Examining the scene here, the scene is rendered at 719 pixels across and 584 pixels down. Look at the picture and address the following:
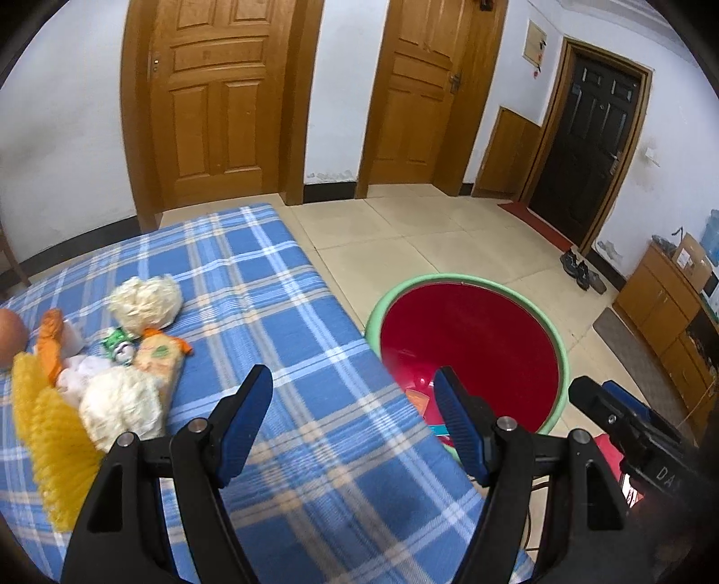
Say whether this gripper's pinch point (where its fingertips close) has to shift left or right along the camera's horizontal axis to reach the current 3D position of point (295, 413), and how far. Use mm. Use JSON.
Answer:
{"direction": "left", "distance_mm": 42}

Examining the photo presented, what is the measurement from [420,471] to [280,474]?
93 millimetres

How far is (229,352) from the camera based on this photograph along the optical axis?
202mm

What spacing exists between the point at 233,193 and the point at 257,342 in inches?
64.24

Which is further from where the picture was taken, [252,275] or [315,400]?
[252,275]

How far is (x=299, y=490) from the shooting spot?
13.9cm

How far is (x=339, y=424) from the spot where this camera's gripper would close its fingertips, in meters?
0.071

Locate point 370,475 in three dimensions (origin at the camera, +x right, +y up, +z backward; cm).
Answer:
(0.9, -11.6, -15.2)

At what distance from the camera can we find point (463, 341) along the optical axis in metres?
0.416

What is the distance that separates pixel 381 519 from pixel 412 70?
6.991 feet

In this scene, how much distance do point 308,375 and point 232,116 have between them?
160.5 cm

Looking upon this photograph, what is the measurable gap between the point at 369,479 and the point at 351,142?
1.642 metres

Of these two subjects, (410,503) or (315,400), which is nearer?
(410,503)

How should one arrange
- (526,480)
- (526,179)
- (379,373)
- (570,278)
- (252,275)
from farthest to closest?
(526,179), (570,278), (252,275), (379,373), (526,480)

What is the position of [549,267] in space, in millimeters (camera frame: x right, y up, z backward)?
(1334, 203, -1560)

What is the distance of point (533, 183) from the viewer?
2247 mm

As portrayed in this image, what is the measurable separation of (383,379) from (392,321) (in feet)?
0.430

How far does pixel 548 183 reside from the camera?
6.963ft

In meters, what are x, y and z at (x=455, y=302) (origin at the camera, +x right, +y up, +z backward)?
(0.139, -0.007, -0.370)

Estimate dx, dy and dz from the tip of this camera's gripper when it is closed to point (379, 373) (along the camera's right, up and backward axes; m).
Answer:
(0.019, -0.024, -0.080)

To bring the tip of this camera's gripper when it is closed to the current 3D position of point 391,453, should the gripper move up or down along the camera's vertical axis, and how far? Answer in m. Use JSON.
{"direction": "down", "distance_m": 0.071}

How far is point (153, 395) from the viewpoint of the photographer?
123mm

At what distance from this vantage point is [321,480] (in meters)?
0.146

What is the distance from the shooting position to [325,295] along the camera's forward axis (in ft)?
0.853

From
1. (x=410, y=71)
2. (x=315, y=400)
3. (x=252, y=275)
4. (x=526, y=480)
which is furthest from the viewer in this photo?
(x=410, y=71)

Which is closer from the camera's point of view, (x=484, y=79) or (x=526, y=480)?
(x=526, y=480)

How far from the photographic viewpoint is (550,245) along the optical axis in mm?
1855
